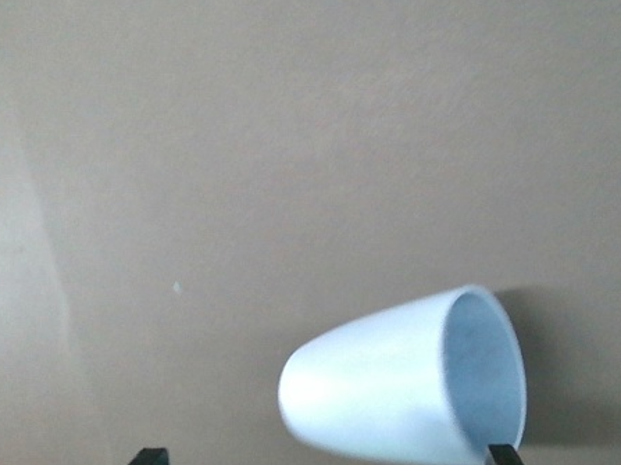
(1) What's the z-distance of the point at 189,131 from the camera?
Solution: 35.9 cm.
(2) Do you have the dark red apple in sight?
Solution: No.
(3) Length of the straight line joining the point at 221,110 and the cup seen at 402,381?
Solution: 20.9 cm.
